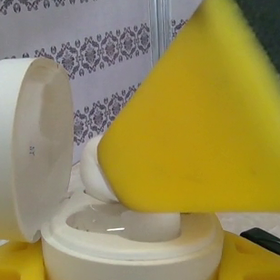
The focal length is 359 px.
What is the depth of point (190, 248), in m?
0.064
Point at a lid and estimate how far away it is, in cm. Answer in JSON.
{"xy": [22, 148], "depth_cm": 6.7}
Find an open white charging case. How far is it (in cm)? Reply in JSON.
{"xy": [130, 253], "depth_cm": 6.2}
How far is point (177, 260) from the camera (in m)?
0.062
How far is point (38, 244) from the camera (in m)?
0.077
